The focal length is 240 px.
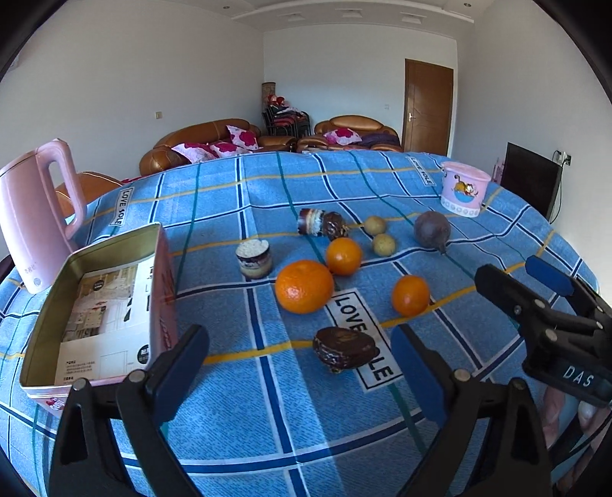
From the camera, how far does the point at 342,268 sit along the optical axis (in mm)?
214

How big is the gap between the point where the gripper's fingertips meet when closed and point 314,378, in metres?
0.043

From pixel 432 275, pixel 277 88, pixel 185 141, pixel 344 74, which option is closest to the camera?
pixel 432 275

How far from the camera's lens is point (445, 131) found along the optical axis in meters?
3.075

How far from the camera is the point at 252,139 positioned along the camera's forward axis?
2788mm

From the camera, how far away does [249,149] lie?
2617 millimetres

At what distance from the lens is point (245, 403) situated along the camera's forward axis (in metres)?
0.125

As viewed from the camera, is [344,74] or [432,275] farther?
[344,74]

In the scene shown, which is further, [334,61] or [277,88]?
[277,88]

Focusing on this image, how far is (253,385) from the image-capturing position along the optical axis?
0.446 ft

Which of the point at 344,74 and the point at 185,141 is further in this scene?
the point at 344,74

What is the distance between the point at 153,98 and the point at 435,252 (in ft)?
9.615

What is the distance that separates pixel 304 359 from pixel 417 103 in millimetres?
4455

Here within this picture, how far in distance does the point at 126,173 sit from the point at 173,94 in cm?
112.7

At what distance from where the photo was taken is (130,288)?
20.8 centimetres

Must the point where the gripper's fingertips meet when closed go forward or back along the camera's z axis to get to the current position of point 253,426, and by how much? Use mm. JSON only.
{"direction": "back", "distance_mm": 18}

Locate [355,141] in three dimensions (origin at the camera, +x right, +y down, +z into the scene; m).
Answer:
(0.796, -1.712, 2.954)

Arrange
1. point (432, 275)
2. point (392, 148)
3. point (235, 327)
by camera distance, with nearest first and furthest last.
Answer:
point (235, 327) → point (432, 275) → point (392, 148)

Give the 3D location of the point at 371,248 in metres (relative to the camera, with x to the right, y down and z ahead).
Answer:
(0.084, -0.015, 0.264)

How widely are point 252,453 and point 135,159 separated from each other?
8.871 ft

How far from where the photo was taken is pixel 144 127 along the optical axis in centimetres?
179.4

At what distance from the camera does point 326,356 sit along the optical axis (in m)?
0.134

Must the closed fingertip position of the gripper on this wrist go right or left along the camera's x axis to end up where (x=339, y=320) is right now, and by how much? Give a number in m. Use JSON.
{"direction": "right", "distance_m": 0.033}

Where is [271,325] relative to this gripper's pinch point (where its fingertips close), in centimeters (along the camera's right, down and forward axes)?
(-2.1, 1.4, 4.4)

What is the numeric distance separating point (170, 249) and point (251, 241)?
4.96 inches

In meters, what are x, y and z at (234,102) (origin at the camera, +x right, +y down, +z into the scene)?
(-1.016, -2.507, 2.962)

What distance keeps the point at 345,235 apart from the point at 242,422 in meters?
0.209
